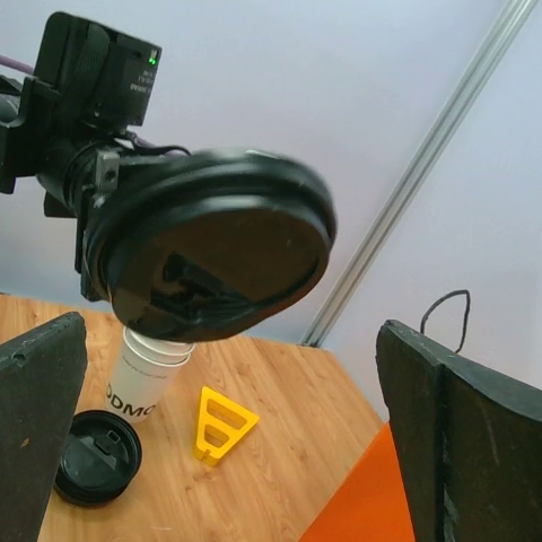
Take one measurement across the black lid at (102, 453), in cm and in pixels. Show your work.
Physical size ≈ 9.3 cm
Opposite edges: (87, 504), (114, 415)
Size in pixels = √((114 − 87)² + (504 − 415)²) = 93 px
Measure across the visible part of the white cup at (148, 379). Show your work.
Physical size ≈ 6.9 cm
Opposite edges: (113, 369), (168, 385)
Size in pixels = √((168 − 113)² + (385 − 369)²) = 57 px
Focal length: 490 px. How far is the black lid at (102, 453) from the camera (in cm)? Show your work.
Depth = focal length × physical size ÷ size in pixels = 490 × 9.3 ÷ 93 = 49.0 cm
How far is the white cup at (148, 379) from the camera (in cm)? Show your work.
Depth = focal length × physical size ÷ size in pixels = 490 × 6.9 ÷ 57 = 59.3 cm
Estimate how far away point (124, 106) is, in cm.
30.3
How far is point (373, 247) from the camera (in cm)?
101.3
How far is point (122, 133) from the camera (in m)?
0.315
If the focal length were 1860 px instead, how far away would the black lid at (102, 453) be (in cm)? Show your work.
Depth = focal length × physical size ÷ size in pixels = 1860 × 9.3 ÷ 93 = 186.0 cm
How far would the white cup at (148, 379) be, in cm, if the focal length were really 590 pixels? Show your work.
Depth = focal length × physical size ÷ size in pixels = 590 × 6.9 ÷ 57 = 71.4 cm
